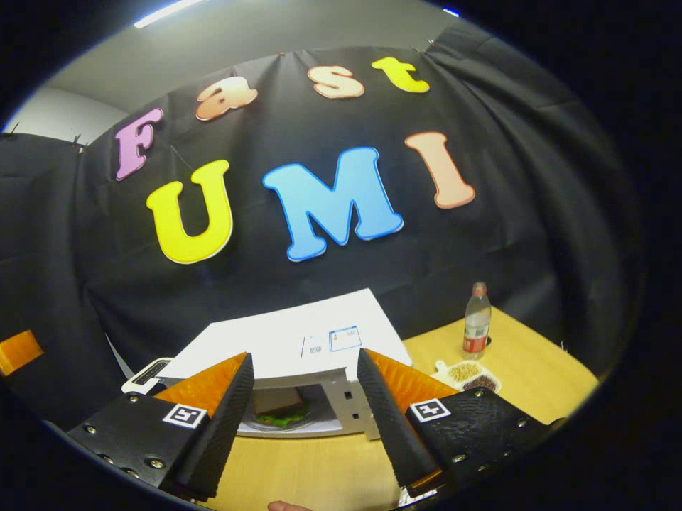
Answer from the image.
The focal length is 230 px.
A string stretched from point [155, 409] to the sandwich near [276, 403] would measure 42.4 centimetres.
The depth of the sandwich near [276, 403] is 36.7 centimetres.
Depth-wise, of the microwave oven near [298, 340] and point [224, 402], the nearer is point [224, 402].
